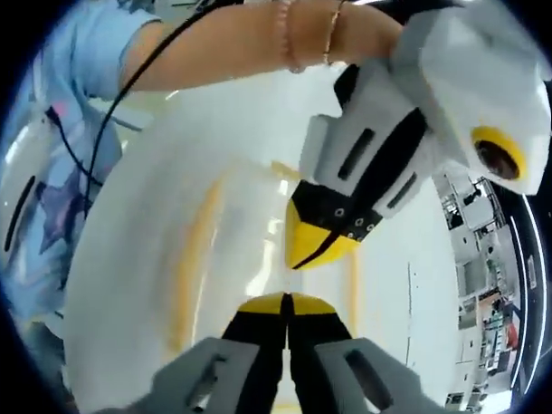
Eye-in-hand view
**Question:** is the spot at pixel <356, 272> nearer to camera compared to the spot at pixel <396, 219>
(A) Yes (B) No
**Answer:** (A)

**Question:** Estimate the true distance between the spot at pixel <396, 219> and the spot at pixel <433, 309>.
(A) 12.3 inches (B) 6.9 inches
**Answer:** (A)

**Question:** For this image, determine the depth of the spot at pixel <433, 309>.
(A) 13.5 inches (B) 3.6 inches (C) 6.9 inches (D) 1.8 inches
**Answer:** (A)

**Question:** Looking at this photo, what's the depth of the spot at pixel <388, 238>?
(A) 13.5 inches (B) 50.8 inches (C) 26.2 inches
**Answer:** (A)

